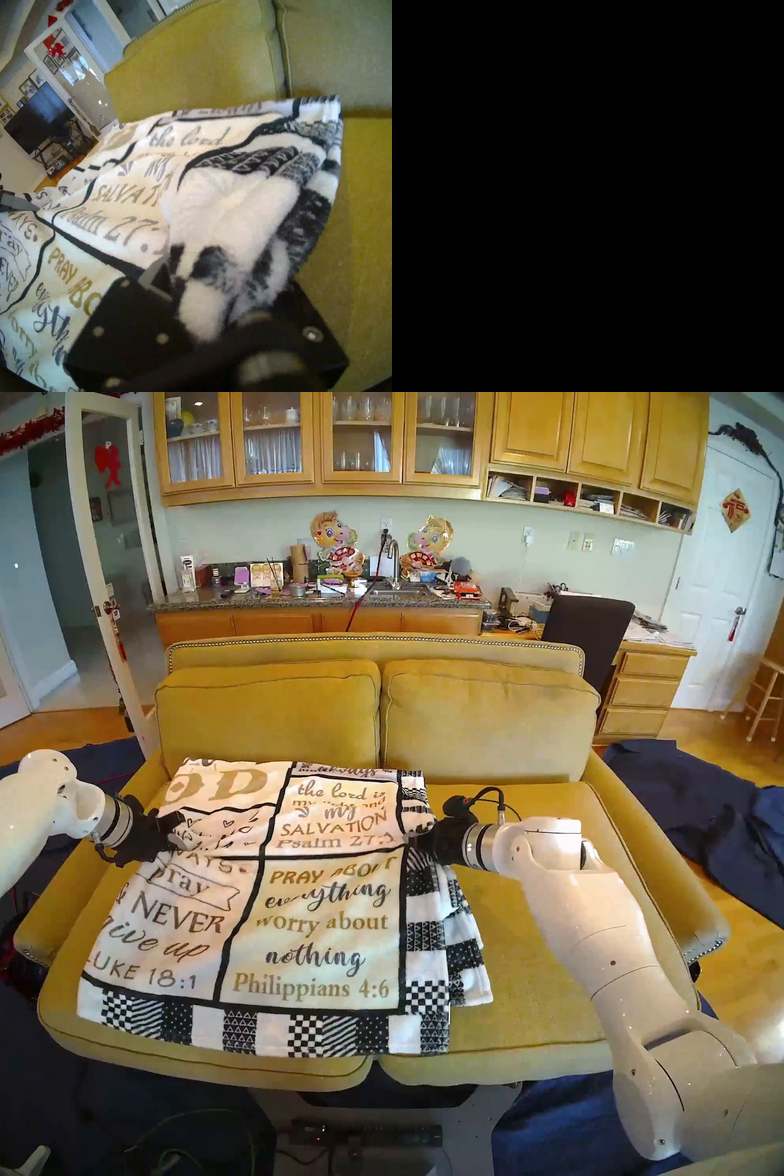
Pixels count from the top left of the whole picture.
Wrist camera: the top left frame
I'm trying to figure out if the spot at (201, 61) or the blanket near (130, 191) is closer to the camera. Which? The blanket near (130, 191)
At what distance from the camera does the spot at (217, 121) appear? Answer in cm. 32.3 cm
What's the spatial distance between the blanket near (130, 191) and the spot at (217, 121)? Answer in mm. 184 mm
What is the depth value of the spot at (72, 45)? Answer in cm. 241.6 cm
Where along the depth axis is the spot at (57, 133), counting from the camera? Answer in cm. 326.5 cm
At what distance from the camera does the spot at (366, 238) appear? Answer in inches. 5.3 in
